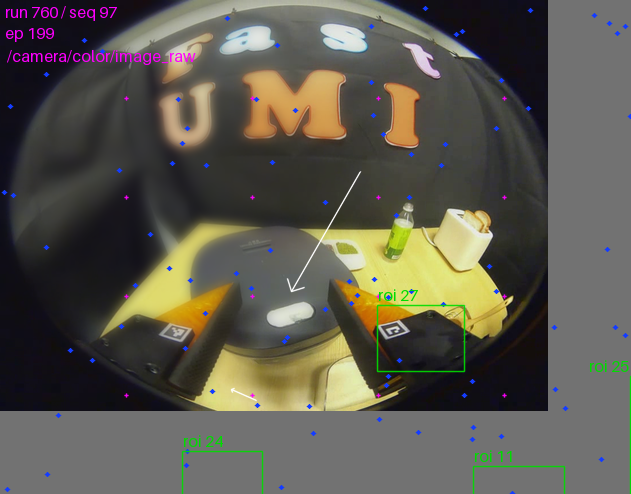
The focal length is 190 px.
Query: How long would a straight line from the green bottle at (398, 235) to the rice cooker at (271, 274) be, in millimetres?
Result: 441
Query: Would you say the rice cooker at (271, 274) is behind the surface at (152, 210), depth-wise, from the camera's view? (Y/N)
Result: N
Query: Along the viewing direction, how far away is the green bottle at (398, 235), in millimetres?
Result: 450
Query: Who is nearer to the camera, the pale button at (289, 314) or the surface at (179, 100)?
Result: pale button at (289, 314)
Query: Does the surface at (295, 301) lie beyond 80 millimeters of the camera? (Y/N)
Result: Y
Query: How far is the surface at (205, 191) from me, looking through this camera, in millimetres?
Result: 796
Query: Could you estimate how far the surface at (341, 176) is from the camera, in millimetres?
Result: 631
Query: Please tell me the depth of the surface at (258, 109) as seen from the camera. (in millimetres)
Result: 572
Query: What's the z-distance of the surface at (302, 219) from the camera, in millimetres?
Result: 747
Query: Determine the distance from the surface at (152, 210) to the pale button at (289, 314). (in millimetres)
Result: 1051
